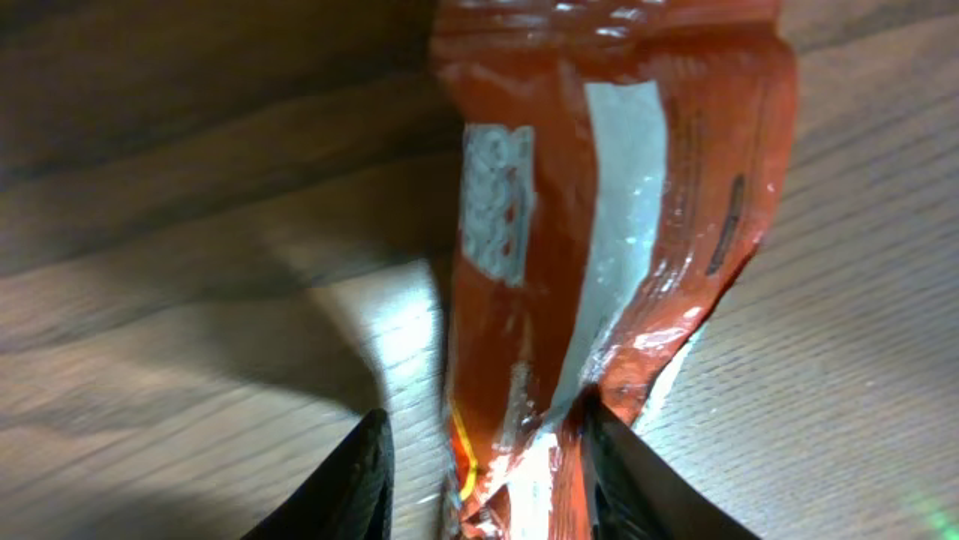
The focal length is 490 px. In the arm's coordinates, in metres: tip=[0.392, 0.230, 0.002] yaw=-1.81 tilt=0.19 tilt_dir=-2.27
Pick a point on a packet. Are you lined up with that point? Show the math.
Packet: pixel (624, 96)
Spot straight below the gripper: (473, 446)
Error right in the image ≈ 0.021 m
Error up in the image ≈ 0.065 m
Image right, in the arm's axes = (cos(yaw), sin(yaw)) = (cos(-1.81), sin(-1.81)) = (-0.237, -0.972)
Image up, in the arm's axes = (-sin(yaw), cos(yaw)) = (0.972, -0.237)
Move = error right × image right + error up × image up = 0.021 × (-0.237, -0.972) + 0.065 × (0.972, -0.237) = (0.058, -0.036) m
New position = tip + move = (0.392, 0.230) + (0.058, -0.036) = (0.450, 0.194) m
Length of the move = √(0.058² + (-0.036)²) = 0.068 m
Lined up (within 0.02 m)? 0.068 ≥ 0.02, so no
